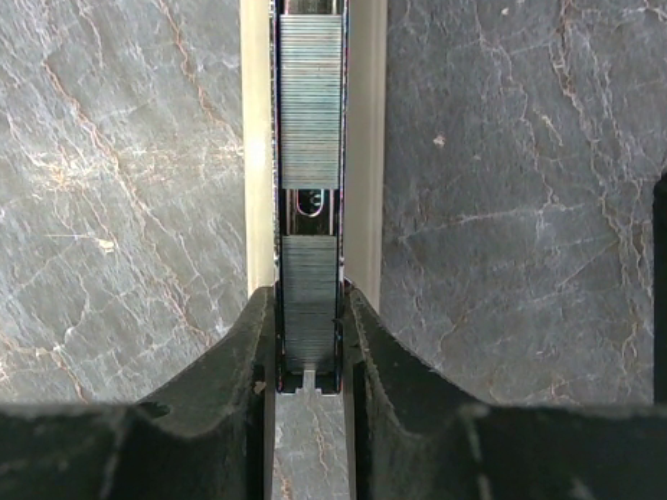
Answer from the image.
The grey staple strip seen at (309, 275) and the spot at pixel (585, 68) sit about 0.085 m from each other.
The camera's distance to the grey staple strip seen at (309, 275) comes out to 0.125 m.
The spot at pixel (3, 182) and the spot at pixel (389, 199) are 0.106 m apart.
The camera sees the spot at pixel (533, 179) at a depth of 0.149 m.
